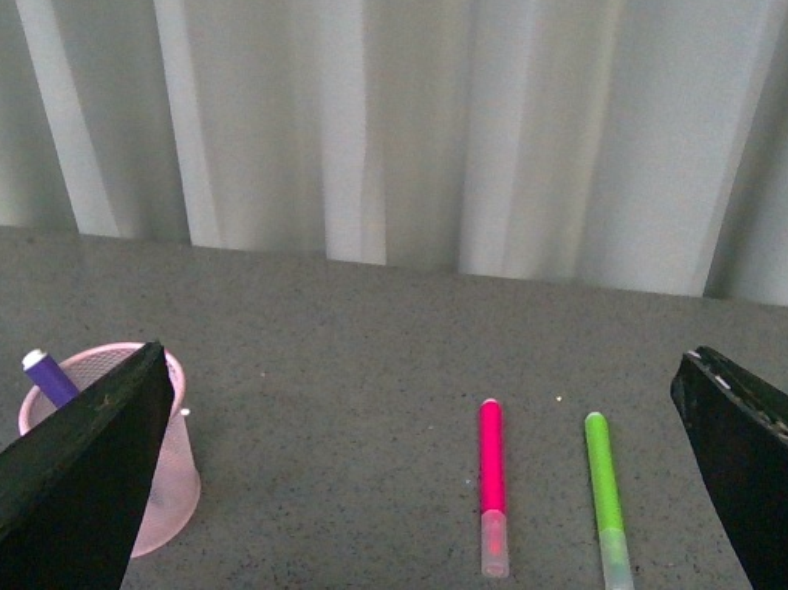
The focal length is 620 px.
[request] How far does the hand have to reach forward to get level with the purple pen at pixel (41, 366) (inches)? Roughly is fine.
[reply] 7in.
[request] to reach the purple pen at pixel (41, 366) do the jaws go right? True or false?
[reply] False.
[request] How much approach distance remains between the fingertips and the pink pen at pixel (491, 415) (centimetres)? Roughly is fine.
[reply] 25cm.
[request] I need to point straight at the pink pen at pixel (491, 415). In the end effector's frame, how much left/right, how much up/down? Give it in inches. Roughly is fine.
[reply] Right by 3in, down by 11in.
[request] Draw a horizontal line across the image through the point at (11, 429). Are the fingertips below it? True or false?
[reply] False.
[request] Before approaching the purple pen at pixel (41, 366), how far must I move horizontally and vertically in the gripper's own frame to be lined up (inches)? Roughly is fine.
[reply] Left by 8in, down by 7in.
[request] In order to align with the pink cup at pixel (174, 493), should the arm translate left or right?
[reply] Left.
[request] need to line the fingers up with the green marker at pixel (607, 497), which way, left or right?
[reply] Right.
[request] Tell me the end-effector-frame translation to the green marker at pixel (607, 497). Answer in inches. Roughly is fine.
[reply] Right by 6in, down by 11in, forward by 7in.
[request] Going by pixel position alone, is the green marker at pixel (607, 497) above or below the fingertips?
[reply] Below.
